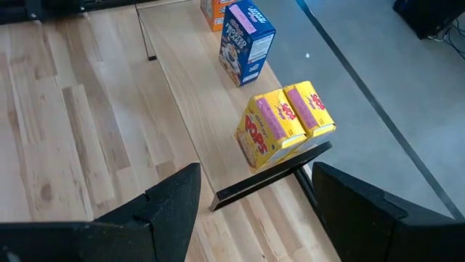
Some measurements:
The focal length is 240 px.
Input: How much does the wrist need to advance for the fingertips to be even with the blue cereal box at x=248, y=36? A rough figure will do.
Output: ~260 mm.
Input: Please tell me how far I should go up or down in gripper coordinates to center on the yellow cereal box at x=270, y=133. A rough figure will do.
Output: Down by 44 mm.
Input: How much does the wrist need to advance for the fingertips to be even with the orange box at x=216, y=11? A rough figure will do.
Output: ~387 mm.
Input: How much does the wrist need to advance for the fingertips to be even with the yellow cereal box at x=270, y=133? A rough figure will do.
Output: ~163 mm.
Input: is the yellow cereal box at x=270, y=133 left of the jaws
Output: No.
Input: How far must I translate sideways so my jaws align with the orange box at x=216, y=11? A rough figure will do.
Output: Left by 49 mm.
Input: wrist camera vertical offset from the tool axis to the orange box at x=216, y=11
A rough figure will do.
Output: Up by 110 mm.
